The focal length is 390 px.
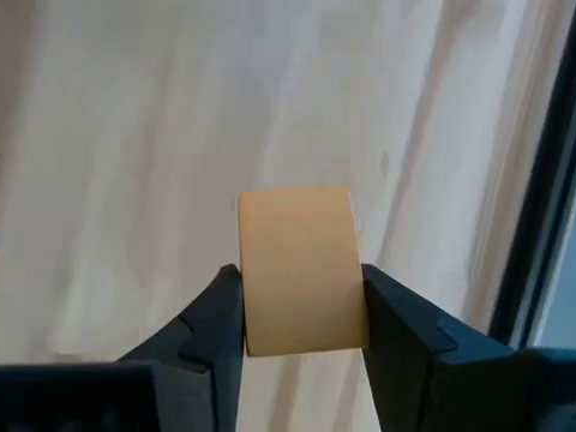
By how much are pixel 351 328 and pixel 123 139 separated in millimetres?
175

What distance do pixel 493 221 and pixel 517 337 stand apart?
0.08 meters

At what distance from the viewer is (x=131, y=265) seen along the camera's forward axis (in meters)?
0.22

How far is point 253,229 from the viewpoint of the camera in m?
0.10

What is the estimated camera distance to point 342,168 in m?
0.24

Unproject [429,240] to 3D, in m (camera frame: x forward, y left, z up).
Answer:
(0.265, -0.093, -0.016)

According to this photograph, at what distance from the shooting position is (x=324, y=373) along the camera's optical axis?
0.25 meters

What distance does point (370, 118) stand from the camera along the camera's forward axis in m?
0.25

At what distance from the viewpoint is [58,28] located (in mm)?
198

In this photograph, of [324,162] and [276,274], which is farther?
[324,162]

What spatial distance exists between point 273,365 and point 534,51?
272 mm

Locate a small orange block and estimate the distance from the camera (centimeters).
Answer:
(299,270), 9.4 centimeters

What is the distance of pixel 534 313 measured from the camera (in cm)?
26.9

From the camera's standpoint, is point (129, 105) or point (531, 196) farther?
point (531, 196)

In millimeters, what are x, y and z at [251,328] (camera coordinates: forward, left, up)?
(89, 9, -26)

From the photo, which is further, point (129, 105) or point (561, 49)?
point (561, 49)

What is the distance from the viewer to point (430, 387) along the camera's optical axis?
0.06 m

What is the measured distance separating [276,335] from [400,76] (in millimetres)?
211
